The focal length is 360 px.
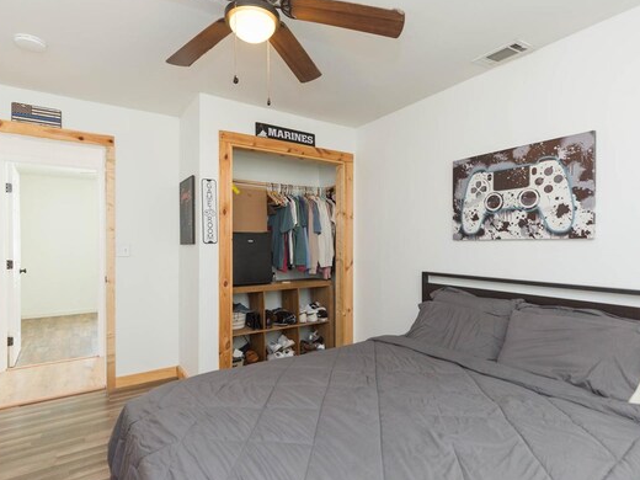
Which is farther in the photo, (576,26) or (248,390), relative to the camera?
(576,26)

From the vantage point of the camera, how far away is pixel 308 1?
1349 millimetres

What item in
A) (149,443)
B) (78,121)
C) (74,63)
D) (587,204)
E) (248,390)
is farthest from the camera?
(78,121)

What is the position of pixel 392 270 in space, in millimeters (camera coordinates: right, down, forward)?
(655, 277, 3258)

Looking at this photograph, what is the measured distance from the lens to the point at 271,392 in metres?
1.58

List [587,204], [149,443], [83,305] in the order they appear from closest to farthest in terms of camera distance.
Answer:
[149,443], [587,204], [83,305]

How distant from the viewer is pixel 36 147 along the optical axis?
3080 mm

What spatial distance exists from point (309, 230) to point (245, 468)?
8.85ft

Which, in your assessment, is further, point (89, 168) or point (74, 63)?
point (89, 168)

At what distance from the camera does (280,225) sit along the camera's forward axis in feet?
12.0

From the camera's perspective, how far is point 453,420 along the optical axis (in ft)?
4.40

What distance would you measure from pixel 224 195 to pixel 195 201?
0.80 feet

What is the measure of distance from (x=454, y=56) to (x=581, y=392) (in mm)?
1990

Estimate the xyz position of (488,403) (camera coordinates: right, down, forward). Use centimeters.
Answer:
(70, 68, 148)

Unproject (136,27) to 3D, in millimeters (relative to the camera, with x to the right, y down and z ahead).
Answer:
(-1020, -1174, 1977)

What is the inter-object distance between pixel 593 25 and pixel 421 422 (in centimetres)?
227

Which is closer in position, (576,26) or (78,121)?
(576,26)

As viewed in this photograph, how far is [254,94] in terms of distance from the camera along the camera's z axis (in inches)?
113

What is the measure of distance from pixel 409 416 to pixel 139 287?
275cm

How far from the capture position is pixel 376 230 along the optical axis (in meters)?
3.44

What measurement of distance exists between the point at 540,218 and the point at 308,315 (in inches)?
93.0

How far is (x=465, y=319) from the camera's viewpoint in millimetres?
2259

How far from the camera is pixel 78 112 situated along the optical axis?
297cm
